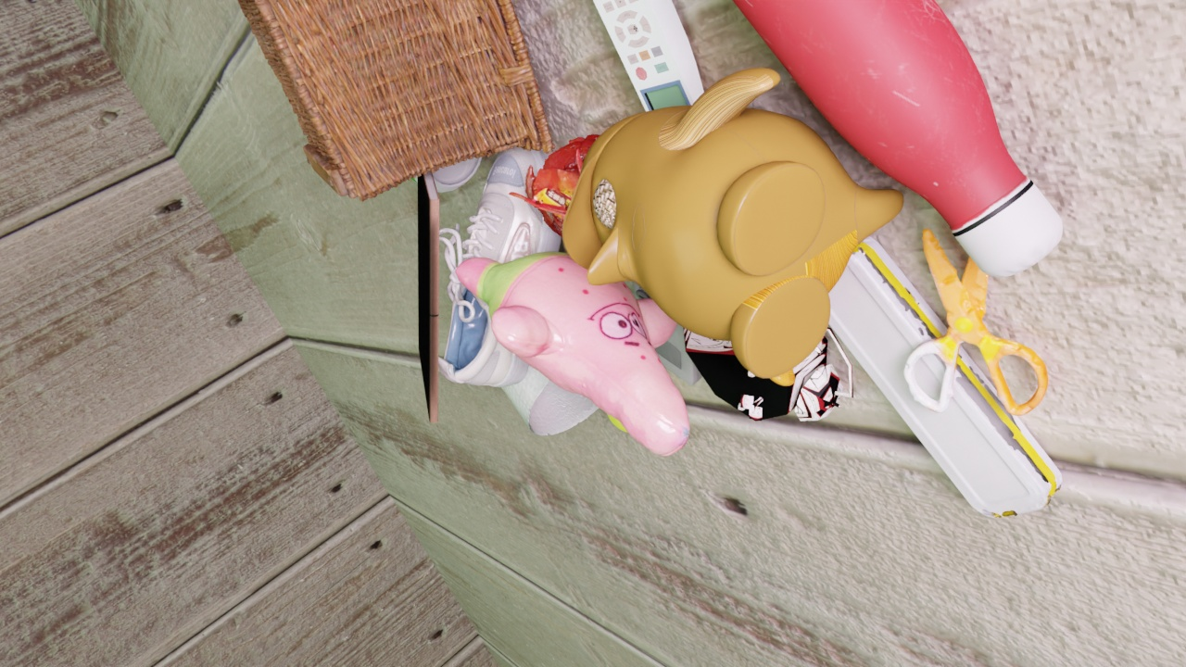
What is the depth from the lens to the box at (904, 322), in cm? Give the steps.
Opposite edges: (844, 270), (1034, 512)
Actual span across the line of sight ≈ 20.0 cm
Apparent span = √((1034 - 844)² + (512 - 270)²) = 308 px
Focal length ≈ 850 px
Depth = focal length · actual span / apparent span = 850 · 20.0 / 308 = 55.2 cm
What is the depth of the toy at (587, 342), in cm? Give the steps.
Opposite edges: (456, 267), (690, 427)
Actual span across the line of sight ≈ 22.5 cm
Apparent span = √((690 - 456)² + (427 - 267)²) = 283 px
Depth = focal length · actual span / apparent span = 850 · 22.5 / 283 = 67.6 cm
